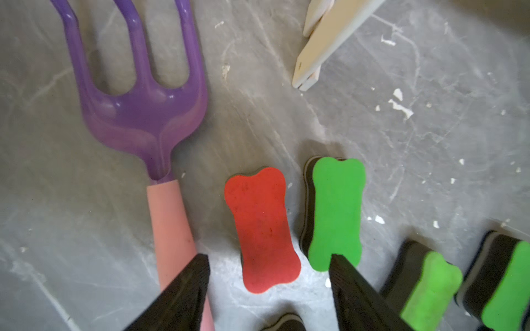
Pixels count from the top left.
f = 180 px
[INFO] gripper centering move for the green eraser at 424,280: 11 cm right, then 4 cm down
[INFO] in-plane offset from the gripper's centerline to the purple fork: 8 cm left, then 6 cm up
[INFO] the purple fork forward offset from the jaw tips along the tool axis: 5 cm
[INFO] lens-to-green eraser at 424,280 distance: 13 cm
